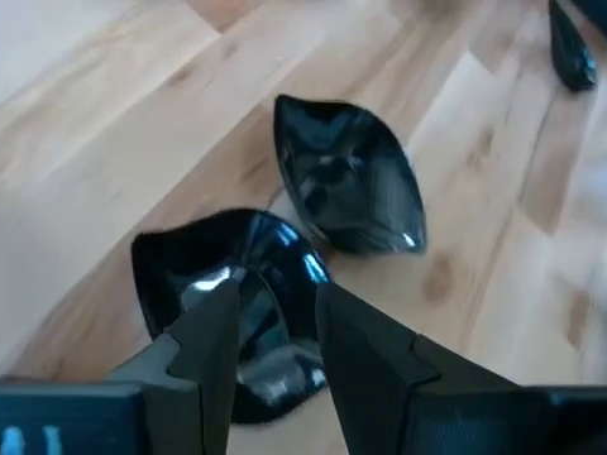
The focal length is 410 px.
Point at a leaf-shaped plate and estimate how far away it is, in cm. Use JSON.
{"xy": [347, 177], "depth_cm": 22.1}
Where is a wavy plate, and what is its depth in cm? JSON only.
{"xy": [218, 258], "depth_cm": 18.7}
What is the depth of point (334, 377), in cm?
9.1
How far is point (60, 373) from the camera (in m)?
0.159
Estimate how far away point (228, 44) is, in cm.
24.5
